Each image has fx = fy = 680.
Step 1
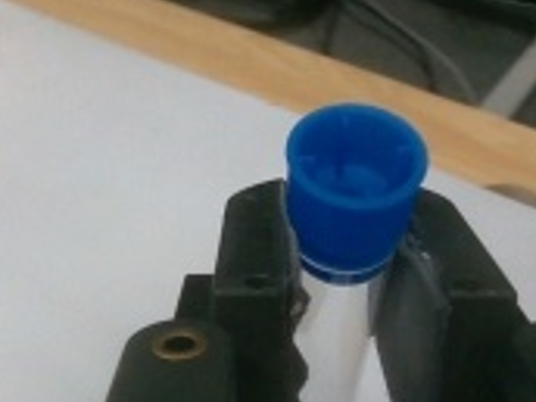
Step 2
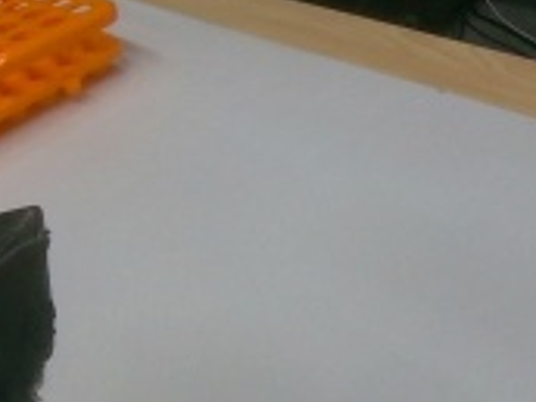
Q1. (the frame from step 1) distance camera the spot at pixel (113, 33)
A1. roughly 513 mm

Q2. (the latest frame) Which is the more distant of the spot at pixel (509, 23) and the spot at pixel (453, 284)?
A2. the spot at pixel (509, 23)

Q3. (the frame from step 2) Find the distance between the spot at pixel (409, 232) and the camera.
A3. roughly 323 mm

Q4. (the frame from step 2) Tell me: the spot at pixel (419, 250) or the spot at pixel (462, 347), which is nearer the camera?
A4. the spot at pixel (462, 347)

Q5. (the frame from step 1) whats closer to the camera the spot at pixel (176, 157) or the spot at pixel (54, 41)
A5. the spot at pixel (176, 157)

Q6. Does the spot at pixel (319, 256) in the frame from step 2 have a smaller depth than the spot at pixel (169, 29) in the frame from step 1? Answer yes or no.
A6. yes

